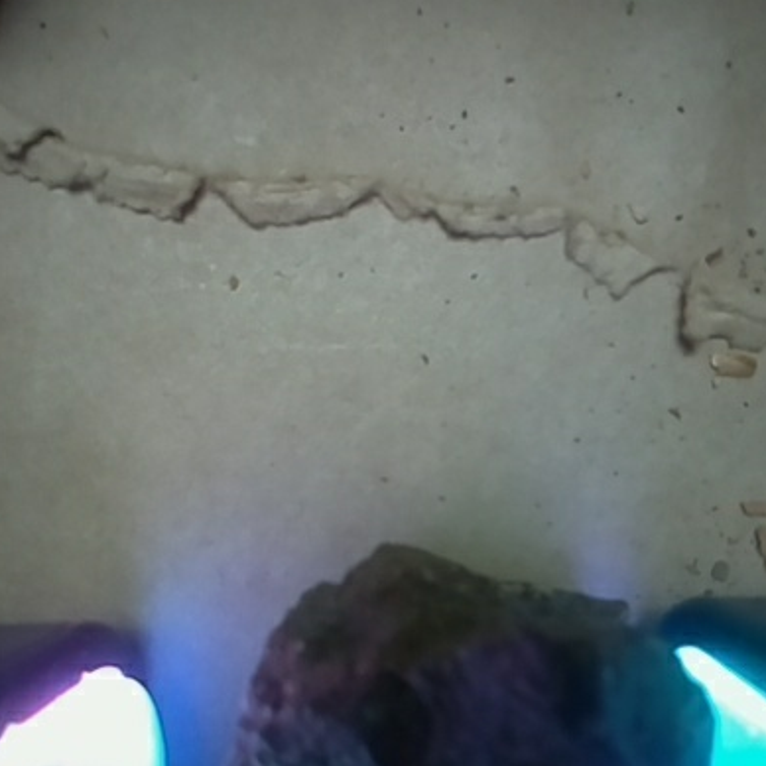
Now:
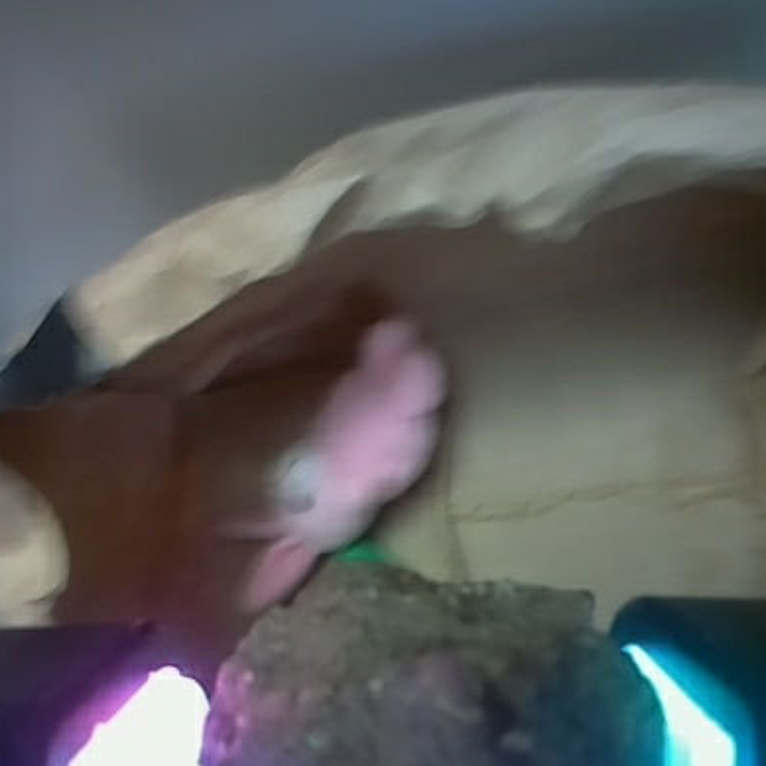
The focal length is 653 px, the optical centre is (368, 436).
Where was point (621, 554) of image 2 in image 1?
[495, 453]
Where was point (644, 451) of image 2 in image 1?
[662, 141]
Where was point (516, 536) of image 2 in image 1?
[166, 303]
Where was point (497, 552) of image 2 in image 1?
[83, 340]
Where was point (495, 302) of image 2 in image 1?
out of view
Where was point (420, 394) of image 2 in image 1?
out of view
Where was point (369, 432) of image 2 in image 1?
out of view
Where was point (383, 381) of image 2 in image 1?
out of view
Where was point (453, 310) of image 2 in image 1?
out of view
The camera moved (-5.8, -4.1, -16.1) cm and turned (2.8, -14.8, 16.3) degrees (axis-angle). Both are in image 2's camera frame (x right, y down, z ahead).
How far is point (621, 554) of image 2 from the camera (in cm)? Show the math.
In image 1: (495, 453)
Lens distortion: small
With the camera's turn undone = (495, 453) rotated by (-2.8, 14.8, -16.3) degrees = (686, 423)
Shift in y = 423 − 554 = -131 px
Pixels from centre = 423 − 436 = -13 px
Depth = (focal length × move down − pixels from centre × move ahead) / shift = (653 × (-4.1) − (-13) × (-16.1)) / (-131) = (-2677.3 − 209.3) / (-131) = -2886.6 / (-131) = 22.0 cm
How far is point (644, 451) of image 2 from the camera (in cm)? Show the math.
In image 1: (662, 141)
Lens distortion: too large to triangulate
Depth by eye ≈ 21.8 cm
